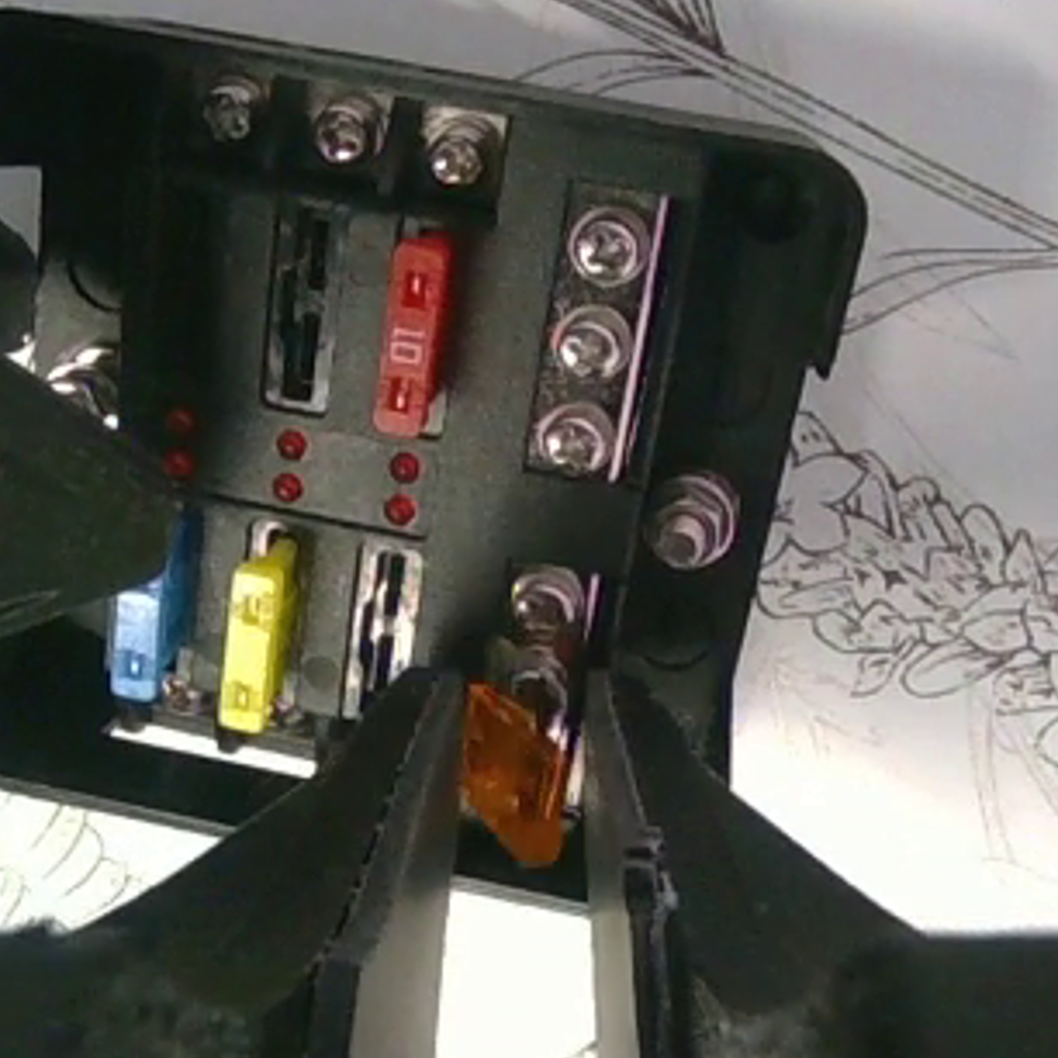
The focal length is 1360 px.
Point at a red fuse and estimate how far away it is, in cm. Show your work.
Location: (420, 323)
Edge pixels: (400, 437), (426, 228)
Size in pixels = √((426 - 400)² + (437 - 228)²) = 211 px
Physical size ≈ 2.1 cm
Depth = focal length × physical size / size in pixels = 1360 × 2.1 / 211 = 13.5 cm
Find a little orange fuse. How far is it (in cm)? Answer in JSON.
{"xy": [520, 779], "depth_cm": 15.2}
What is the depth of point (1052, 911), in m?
0.182
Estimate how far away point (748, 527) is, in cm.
15.0
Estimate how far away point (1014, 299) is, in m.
0.155
